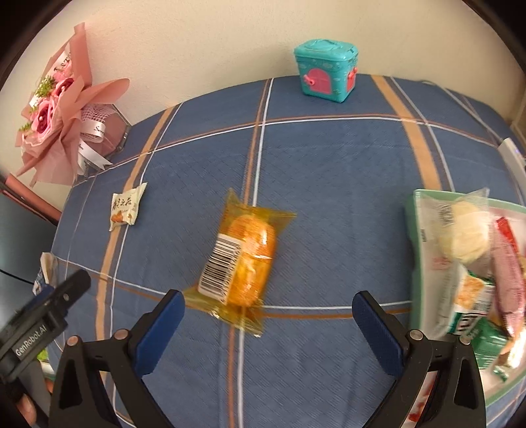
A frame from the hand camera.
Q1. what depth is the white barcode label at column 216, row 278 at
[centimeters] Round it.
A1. ~14 centimeters.

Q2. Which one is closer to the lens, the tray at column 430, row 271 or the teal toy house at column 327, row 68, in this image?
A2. The tray.

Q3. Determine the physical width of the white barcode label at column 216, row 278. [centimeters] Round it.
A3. ~2 centimeters.

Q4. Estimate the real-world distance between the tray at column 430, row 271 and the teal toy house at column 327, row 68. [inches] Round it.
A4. ~10 inches.

